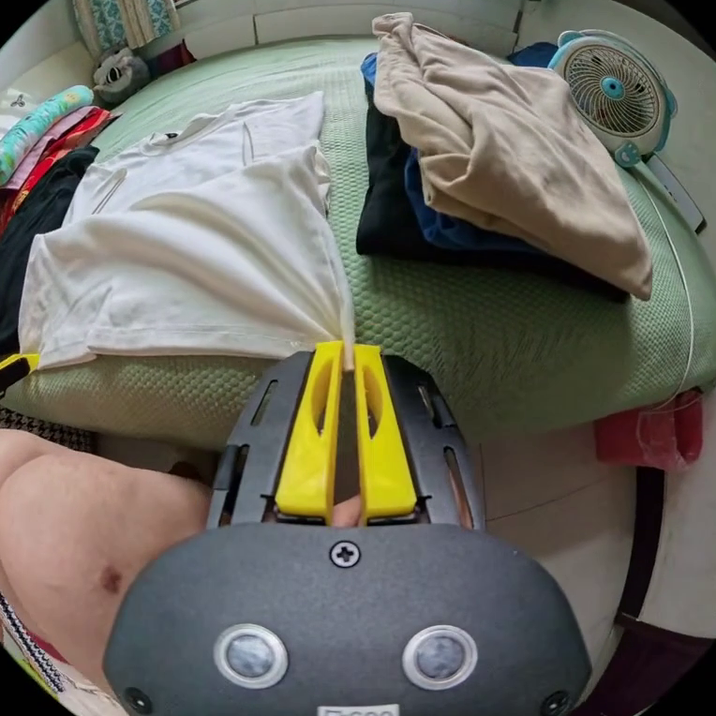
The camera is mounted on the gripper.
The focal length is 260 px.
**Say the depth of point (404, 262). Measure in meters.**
0.197 m

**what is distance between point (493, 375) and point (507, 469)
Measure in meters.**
0.617 m

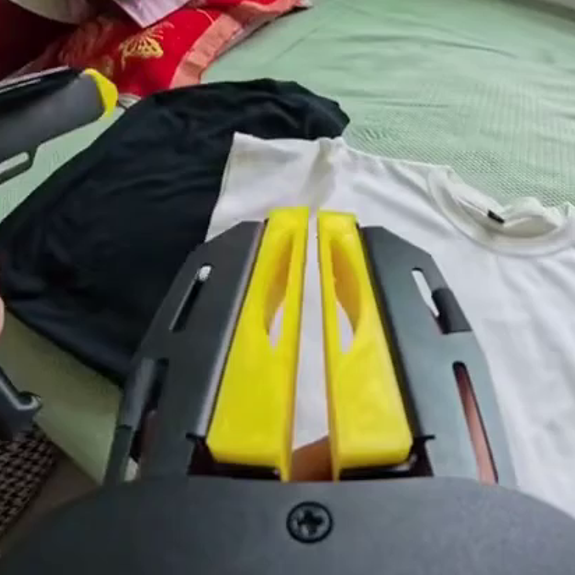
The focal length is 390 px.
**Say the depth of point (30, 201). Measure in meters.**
0.423 m

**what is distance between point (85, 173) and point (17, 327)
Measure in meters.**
0.208 m

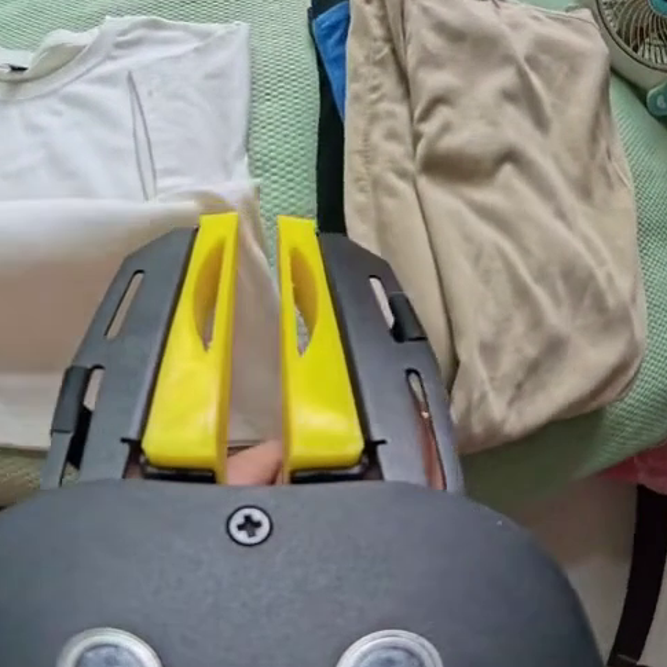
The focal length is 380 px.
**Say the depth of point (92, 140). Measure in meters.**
0.274 m

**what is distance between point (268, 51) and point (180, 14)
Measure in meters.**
0.128 m

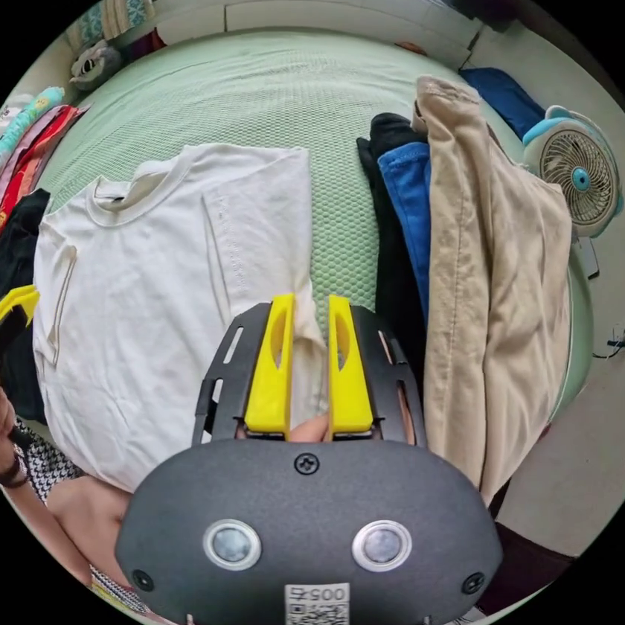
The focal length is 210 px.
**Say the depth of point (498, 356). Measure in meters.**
0.102 m

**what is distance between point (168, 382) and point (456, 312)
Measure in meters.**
0.255 m

